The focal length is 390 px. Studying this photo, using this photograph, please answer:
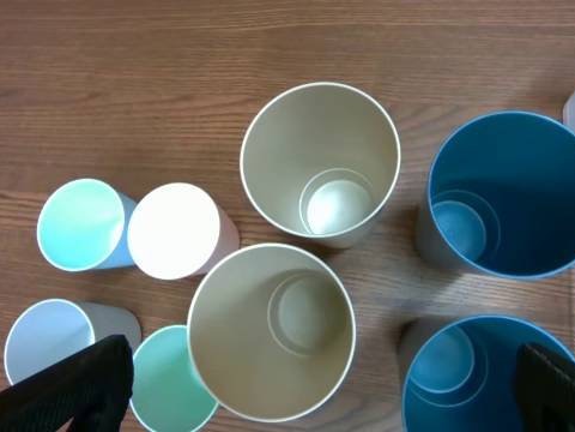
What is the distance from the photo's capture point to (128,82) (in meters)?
0.453

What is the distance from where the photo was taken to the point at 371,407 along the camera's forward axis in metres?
0.337

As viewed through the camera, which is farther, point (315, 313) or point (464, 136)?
point (315, 313)

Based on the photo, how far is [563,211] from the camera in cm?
21.7

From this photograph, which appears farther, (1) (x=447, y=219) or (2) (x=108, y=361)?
(1) (x=447, y=219)

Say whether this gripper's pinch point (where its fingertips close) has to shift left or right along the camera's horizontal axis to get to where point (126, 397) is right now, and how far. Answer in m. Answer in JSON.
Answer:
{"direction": "left", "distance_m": 0.047}

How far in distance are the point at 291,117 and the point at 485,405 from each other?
247mm

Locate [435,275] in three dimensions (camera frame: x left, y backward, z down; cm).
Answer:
(-13.6, -34.7, 5.5)

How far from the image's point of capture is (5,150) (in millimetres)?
468

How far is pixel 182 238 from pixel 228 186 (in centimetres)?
10.7

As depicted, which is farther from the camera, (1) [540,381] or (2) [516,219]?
(2) [516,219]

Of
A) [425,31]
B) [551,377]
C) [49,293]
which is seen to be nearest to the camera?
[551,377]

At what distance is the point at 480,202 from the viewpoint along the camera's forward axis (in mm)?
325

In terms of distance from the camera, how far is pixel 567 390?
0.070 metres

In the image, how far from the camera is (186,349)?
0.335 metres

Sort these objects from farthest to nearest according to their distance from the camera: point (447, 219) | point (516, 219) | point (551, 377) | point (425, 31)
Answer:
point (425, 31)
point (447, 219)
point (516, 219)
point (551, 377)

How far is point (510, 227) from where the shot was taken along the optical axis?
29.6 cm

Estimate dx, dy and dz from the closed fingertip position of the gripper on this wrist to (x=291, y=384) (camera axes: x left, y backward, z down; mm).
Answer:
(6, -159, 76)

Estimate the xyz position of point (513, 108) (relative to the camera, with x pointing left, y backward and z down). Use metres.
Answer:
(-0.221, -0.360, -0.105)

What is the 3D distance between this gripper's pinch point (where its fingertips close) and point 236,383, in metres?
0.149

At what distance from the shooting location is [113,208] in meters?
0.376

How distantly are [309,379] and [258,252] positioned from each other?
0.097 metres

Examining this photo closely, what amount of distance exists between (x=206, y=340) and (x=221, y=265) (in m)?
0.044

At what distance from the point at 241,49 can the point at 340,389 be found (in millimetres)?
362

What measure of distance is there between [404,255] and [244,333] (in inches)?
6.46

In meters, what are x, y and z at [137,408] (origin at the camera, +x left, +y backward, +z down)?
(0.109, -0.294, 0.140)

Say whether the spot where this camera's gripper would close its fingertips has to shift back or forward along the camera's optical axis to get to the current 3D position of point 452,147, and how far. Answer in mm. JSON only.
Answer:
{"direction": "forward", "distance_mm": 123}
